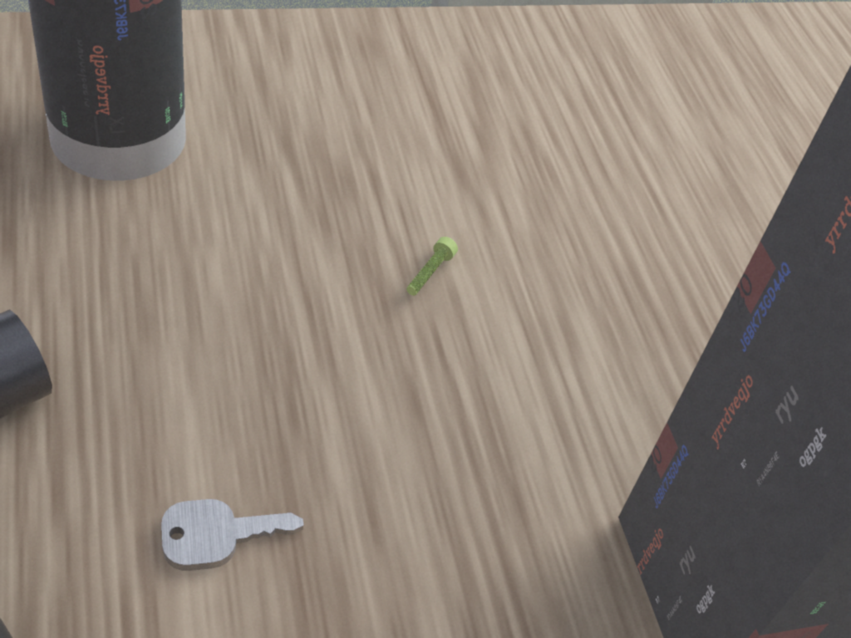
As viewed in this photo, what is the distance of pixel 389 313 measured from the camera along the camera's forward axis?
36.4cm

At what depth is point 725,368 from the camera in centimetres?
25.8

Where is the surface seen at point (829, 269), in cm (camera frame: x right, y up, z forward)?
(7.7, 0.9, 21.6)

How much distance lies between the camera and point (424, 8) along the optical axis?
1.568 ft

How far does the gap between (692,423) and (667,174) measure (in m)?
0.175

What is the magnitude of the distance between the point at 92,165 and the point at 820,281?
254 millimetres

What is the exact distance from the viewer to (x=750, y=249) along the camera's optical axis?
0.408 meters

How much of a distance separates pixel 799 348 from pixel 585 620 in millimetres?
111

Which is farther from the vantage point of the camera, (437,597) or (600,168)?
(600,168)

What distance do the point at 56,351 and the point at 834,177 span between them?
0.749ft

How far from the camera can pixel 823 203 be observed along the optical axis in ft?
0.708

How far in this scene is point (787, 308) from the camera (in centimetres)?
23.1

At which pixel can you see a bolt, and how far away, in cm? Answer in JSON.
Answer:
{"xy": [440, 254], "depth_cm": 37.7}

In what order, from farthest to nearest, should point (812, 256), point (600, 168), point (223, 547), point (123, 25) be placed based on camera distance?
point (600, 168), point (123, 25), point (223, 547), point (812, 256)

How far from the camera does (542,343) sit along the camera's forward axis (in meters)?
0.365

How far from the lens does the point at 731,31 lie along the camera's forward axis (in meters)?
0.498

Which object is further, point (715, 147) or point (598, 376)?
point (715, 147)

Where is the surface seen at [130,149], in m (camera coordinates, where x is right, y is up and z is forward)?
(-0.099, 0.057, 0.378)
